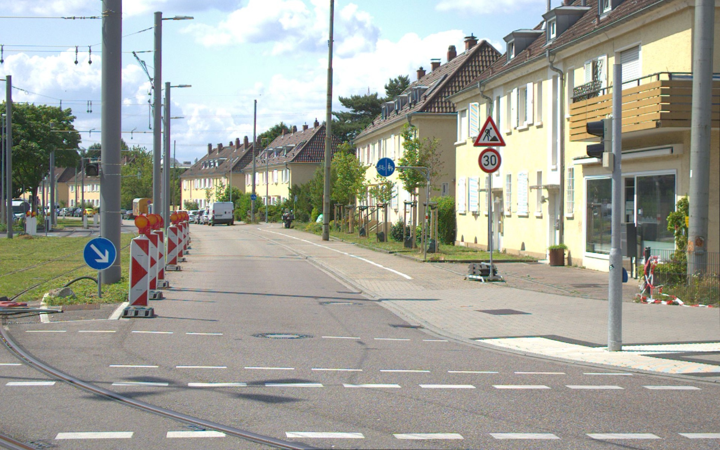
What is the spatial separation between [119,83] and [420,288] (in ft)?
25.6

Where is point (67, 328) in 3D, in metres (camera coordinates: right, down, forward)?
(-3.89, 1.44, 17.23)

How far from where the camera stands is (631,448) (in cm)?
873

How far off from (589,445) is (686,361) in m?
6.08

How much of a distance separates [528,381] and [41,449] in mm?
5754

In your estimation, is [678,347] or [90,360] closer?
[90,360]

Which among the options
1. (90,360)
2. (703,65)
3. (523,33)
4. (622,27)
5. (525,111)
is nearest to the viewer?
(90,360)

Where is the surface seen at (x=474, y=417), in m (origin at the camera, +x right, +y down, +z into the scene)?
(0.90, 1.52, 9.97)

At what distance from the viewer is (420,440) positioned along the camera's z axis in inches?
354

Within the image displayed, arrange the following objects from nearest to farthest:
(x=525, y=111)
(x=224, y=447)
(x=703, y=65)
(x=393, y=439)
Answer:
(x=224, y=447), (x=393, y=439), (x=703, y=65), (x=525, y=111)

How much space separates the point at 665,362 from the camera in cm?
1449

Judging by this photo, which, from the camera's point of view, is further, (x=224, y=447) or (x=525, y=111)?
(x=525, y=111)

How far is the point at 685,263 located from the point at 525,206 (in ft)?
54.7

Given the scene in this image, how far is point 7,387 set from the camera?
11.2 m

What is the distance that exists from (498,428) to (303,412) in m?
1.55

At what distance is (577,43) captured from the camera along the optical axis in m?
39.0

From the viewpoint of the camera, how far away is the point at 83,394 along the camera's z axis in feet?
35.5

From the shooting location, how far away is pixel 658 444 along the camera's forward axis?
8976mm

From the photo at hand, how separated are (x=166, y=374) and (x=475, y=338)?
6212 mm

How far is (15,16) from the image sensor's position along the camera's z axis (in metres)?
26.3

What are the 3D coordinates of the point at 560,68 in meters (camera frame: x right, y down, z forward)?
(6.30, -4.70, 40.05)

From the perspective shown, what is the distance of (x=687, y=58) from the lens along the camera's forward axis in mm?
28898

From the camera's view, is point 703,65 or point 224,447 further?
point 703,65
